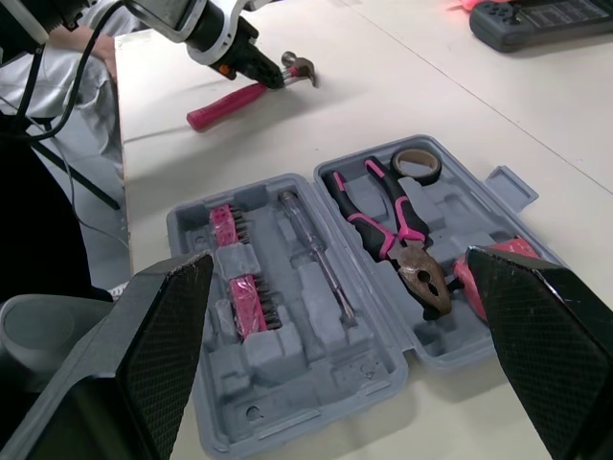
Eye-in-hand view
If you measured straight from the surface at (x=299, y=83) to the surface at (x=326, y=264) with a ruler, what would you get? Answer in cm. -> 29.3 centimetres
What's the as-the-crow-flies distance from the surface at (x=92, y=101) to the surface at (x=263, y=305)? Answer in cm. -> 100.5 centimetres
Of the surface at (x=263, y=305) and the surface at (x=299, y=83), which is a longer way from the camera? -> the surface at (x=299, y=83)
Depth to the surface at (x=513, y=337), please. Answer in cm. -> 8.1 centimetres
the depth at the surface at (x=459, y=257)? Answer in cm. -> 26.0 centimetres
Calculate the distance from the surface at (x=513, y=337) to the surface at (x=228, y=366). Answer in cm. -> 18.2 centimetres
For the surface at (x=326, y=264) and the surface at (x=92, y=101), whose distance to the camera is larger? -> the surface at (x=92, y=101)
